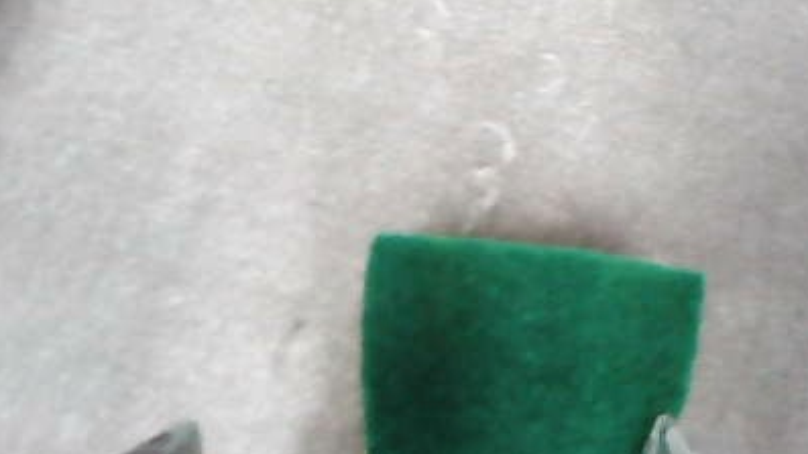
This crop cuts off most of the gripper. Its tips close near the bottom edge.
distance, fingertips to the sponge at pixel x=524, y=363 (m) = 0.028
